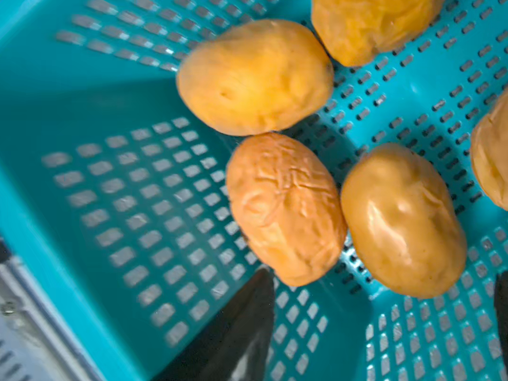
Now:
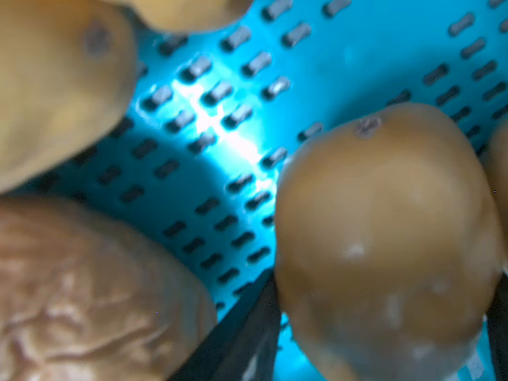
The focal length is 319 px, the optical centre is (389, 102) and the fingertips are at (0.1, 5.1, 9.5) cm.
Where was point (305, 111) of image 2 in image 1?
[392, 111]
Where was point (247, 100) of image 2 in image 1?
[366, 107]
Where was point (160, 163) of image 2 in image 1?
[326, 138]
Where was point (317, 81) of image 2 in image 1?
[398, 97]
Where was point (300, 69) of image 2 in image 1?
[391, 91]
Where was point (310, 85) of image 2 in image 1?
[395, 99]
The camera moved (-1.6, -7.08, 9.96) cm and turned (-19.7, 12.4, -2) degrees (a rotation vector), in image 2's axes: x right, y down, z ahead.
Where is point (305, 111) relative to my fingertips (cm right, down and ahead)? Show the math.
Match in image 1: (392, 111)
Lens distortion: small
Without the rotation = (392, 111) rotated by (19.7, -12.4, 2) degrees = (321, -5)
Parallax in y = -5 - 111 = -116 px
Pixels from centre = -5 - 102 = -107 px
Depth = (focal length * move down - pixels from centre * move ahead) / parallax = (319 * (-7.08) - (-107) * 9.96) / (-116) = (-2258.52 - (-1065.72)) / (-116) = -1192.8 / (-116) = 10.3 cm
Right of the camera = (x - centre x) * depth / focal length = (305 - 389) * 10.3 / 319 = -2.7 cm
Down from the camera = (y - centre y) * depth / focal length = (111 - 102) * 10.3 / 319 = 0.3 cm
From the fingertips = (right, down, depth) - fingertips = (-2.7, 0.3, 10.3) - (0.1, 5.1, 9.5) = (-2.8, -4.8, 0.8) cm
Would the fingertips close on that exact spot? no
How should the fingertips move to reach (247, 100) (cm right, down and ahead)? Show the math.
Match in image 1: (366, 107)
Lens distortion: small
Without the rotation = (366, 107) rotated by (19.7, -12.4, 2) degrees = (292, -12)
Parallax in y = -12 - 100 = -112 px
Pixels from centre = -12 - 102 = -114 px
Depth = (focal length * move down - pixels from centre * move ahead) / parallax = (319 * (-7.08) - (-114) * 9.96) / (-112) = (-2258.52 - (-1135.44)) / (-112) = -1123.08 / (-112) = 10.0 cm
Right of the camera = (x - centre x) * depth / focal length = (247 - 389) * 10.0 / 319 = -4.5 cm
Down from the camera = (y - centre y) * depth / focal length = (100 - 102) * 10.0 / 319 = -0.1 cm
From the fingertips = (right, down, depth) - fingertips = (-4.5, -0.1, 10.0) - (0.1, 5.1, 9.5) = (-4.6, -5.2, 0.5) cm
Would the fingertips close on that exact spot? no
